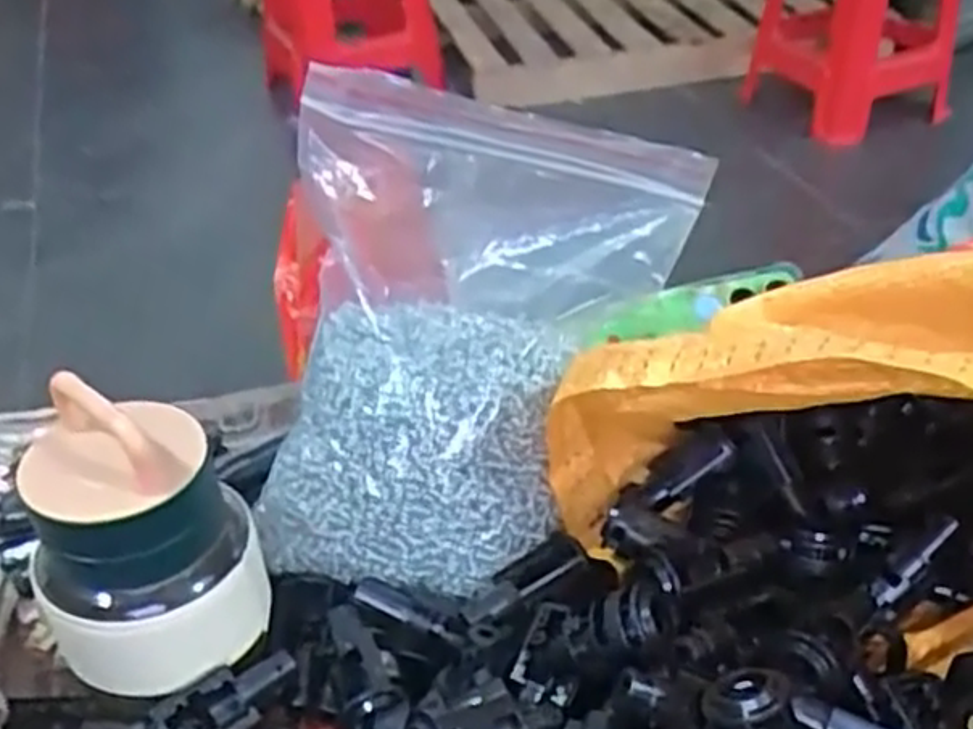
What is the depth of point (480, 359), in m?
0.34
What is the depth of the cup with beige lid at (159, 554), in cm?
34.9
